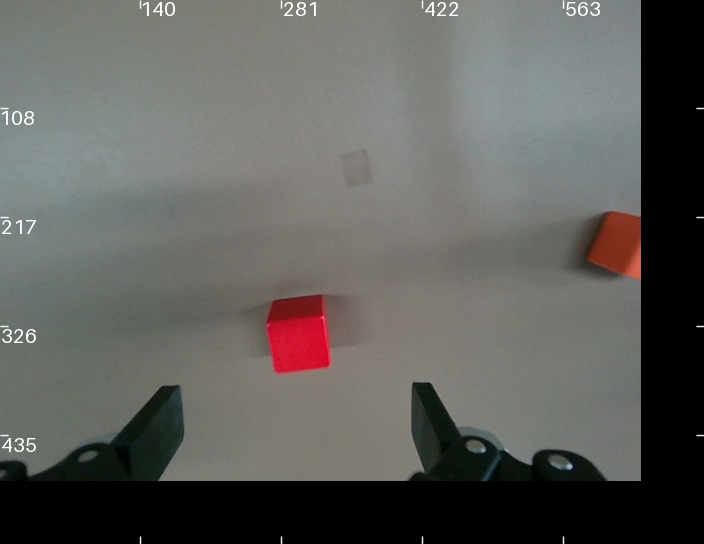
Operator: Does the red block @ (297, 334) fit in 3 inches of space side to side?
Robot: Yes
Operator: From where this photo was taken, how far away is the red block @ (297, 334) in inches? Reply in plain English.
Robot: Close to 12.7 inches.
